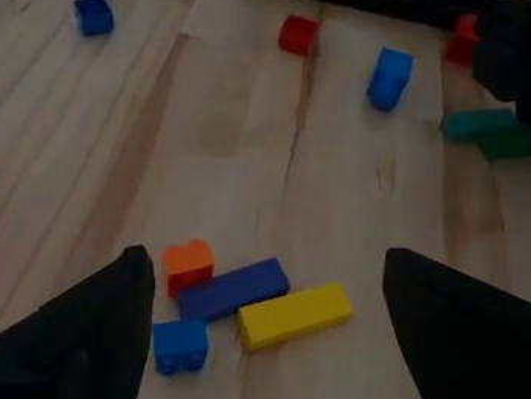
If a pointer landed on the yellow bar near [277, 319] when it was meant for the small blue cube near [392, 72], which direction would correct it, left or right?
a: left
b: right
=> b: right
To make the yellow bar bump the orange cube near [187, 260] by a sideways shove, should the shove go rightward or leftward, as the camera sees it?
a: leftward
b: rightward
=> a: leftward
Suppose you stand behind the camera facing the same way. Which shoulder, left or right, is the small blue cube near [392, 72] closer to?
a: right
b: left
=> a: right
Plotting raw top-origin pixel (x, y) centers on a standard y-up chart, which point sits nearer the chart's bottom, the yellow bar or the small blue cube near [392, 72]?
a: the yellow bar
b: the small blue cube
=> b: the small blue cube
